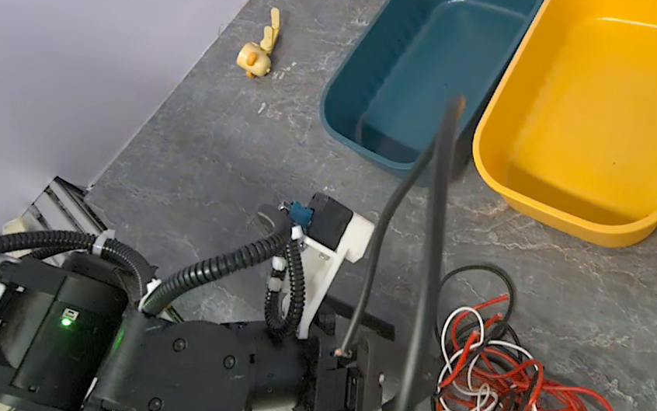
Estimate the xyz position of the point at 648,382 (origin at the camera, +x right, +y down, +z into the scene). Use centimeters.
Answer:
(23.7, 12.2, 37.2)

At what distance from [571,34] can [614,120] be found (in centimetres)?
10.5

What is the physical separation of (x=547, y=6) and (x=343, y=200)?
10.75 inches

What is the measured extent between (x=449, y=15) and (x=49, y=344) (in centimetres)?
48.7

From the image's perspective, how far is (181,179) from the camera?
0.689m

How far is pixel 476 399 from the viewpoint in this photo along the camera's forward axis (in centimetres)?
41.5

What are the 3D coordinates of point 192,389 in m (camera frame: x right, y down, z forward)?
(-0.067, 0.086, 0.286)

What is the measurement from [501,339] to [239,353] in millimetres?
235

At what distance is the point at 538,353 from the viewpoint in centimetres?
41.5

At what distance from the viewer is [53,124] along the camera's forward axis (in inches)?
29.46

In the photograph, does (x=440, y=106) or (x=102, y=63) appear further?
(x=102, y=63)

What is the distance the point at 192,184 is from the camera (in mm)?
677

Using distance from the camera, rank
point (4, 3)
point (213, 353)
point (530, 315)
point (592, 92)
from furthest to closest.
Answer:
point (4, 3), point (592, 92), point (530, 315), point (213, 353)

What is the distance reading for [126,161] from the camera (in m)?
0.751

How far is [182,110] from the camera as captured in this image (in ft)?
2.442

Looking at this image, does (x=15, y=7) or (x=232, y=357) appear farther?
(x=15, y=7)

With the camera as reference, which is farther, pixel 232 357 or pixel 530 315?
pixel 530 315

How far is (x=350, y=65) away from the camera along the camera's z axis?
55.1 cm

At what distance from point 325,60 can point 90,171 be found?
1.294 feet

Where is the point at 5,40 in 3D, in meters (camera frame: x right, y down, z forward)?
(-0.387, -0.191, 0.670)

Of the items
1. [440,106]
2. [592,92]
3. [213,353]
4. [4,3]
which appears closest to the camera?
[213,353]

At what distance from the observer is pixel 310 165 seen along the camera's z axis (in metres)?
0.602

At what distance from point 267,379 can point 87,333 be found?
0.112 m
